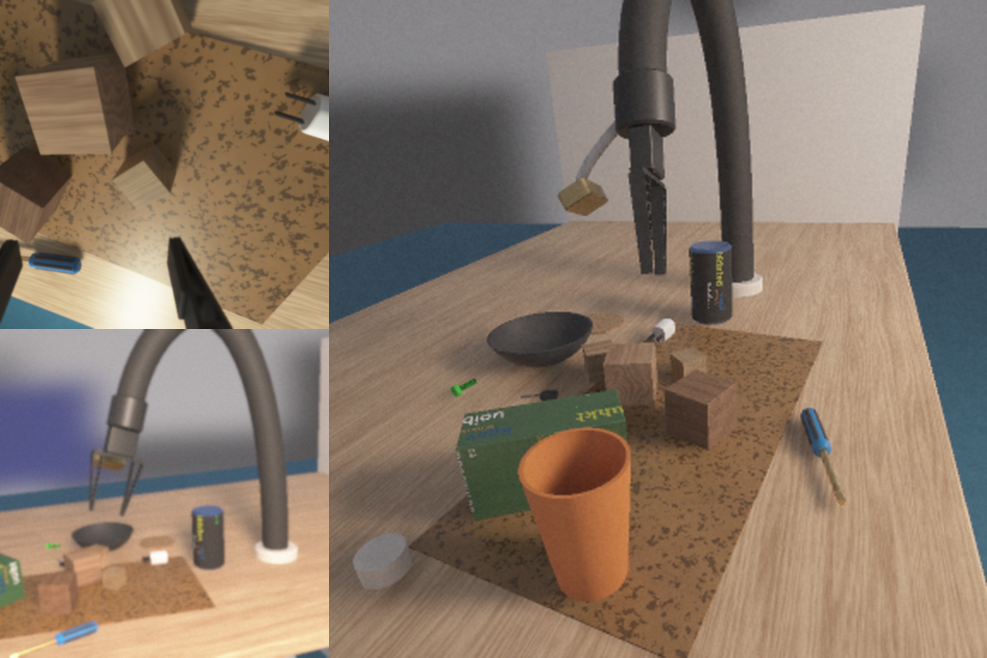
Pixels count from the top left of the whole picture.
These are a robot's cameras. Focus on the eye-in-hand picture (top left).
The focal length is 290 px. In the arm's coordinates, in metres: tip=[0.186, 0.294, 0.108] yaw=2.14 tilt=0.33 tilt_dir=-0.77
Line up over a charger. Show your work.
Charger: at (318, 116)
Going straight down, the gripper lands at: (160, 126)
Gap right in the image ≈ 0.096 m
Gap up in the image ≈ 0.028 m
Image right, in the arm's axes = (cos(yaw), sin(yaw)) = (cos(2.14), sin(2.14)) = (-0.539, 0.842)
Image up, in the arm's axes = (-sin(yaw), cos(yaw)) = (-0.842, -0.539)
Move = gap right × image right + gap up × image up = 0.096 × (-0.539, 0.842) + 0.028 × (-0.842, -0.539) = (-0.075, 0.066) m
Target = tip + move = (0.186, 0.294) + (-0.075, 0.066) = (0.111, 0.360) m
Length of the move = √((-0.075)² + 0.066²) = 0.100 m
Lined up before moving (within 0.02 m)? 0.100 ≥ 0.02, so no
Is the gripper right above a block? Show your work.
Block: at (78, 105)
Going straight down, the gripper lands at: (160, 126)
Gap right in the image ≈ -0.042 m
Gap up in the image ≈ 0.031 m
Image right, in the arm's axes = (cos(yaw), sin(yaw)) = (cos(2.14), sin(2.14)) = (-0.539, 0.842)
Image up, in the arm's axes = (-sin(yaw), cos(yaw)) = (-0.842, -0.539)
Move = gap right × image right + gap up × image up = -0.042 × (-0.539, 0.842) + 0.031 × (-0.842, -0.539) = (-0.003, -0.052) m
Target = tip + move = (0.186, 0.294) + (-0.003, -0.052) = (0.183, 0.242) m
Length of the move = √((-0.003)² + (-0.052)²) = 0.052 m
Lined up (within 0.02 m)? 0.052 ≥ 0.02, so no
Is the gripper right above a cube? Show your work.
Cube: at (146, 176)
Going straight down, the gripper lands at: (160, 126)
Gap right in the image ≈ -0.003 m
Gap up in the image ≈ -0.028 m
Image right, in the arm's axes = (cos(yaw), sin(yaw)) = (cos(2.14), sin(2.14)) = (-0.539, 0.842)
Image up, in the arm's axes = (-sin(yaw), cos(yaw)) = (-0.842, -0.539)
Move = gap right × image right + gap up × image up = -0.003 × (-0.539, 0.842) + (-0.028) × (-0.842, -0.539) = (0.025, 0.013) m
Target = tip + move = (0.186, 0.294) + (0.025, 0.013) = (0.211, 0.307) m
Length of the move = √(0.025² + 0.013²) = 0.028 m
Lined up (within 0.02 m)? 0.028 ≥ 0.02, so no
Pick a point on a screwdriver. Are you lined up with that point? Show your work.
Screwdriver: at (52, 262)
Going straight down, the gripper lands at: (160, 126)
Gap right in the image ≈ -0.114 m
Gap up in the image ≈ -0.181 m
Image right, in the arm's axes = (cos(yaw), sin(yaw)) = (cos(2.14), sin(2.14)) = (-0.539, 0.842)
Image up, in the arm's axes = (-sin(yaw), cos(yaw)) = (-0.842, -0.539)
Move = gap right × image right + gap up × image up = -0.114 × (-0.539, 0.842) + (-0.181) × (-0.842, -0.539) = (0.214, 0.002) m
Target = tip + move = (0.186, 0.294) + (0.214, 0.002) = (0.400, 0.296) m
Length of the move = √(0.214² + 0.002²) = 0.214 m
Lined up (within 0.02 m)? 0.214 ≥ 0.02, so no
